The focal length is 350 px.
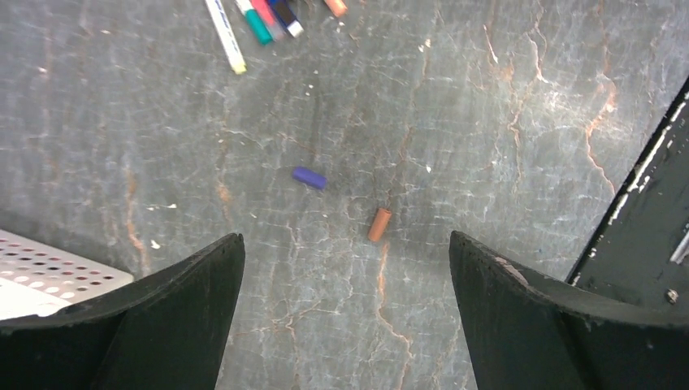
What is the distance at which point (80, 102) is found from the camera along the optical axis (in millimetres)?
349

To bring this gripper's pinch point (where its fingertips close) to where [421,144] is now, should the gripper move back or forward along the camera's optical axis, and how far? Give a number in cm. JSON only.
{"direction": "forward", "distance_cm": 17.1}

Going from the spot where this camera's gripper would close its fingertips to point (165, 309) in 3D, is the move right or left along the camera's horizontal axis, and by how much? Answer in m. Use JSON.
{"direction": "left", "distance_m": 0.043}

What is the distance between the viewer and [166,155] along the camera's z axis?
348mm

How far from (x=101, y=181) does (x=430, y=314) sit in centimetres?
36.0

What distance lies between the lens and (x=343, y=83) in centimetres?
32.0

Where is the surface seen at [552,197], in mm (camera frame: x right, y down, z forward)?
(184, 2, 316)

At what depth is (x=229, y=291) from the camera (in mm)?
129

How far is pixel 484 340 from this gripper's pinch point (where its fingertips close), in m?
0.065

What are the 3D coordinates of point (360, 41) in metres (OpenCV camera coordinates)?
(0.009, -0.138, 0.313)

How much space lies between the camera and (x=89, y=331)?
0.060 meters

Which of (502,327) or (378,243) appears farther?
(378,243)

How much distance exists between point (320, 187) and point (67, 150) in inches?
10.56

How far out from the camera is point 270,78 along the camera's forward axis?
0.326 metres

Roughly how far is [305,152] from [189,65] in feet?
0.453

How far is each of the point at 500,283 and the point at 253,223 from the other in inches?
11.29

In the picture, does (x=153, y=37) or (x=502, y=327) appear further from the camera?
(x=153, y=37)

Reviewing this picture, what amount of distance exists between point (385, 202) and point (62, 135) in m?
0.335

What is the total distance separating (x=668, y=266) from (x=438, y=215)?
8.17 inches

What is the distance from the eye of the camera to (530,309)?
0.082 m

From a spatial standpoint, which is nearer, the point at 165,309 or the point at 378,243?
the point at 165,309

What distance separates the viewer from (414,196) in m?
0.329

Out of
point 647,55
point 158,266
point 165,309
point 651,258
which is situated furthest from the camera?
point 158,266

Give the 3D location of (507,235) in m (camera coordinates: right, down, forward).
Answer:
(0.146, 0.036, 0.325)

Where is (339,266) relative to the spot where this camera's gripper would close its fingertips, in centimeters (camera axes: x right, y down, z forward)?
(-0.9, 5.0, 19.7)

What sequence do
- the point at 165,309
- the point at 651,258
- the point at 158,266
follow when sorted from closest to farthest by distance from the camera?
the point at 165,309 < the point at 651,258 < the point at 158,266

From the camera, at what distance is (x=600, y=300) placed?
0.080 m
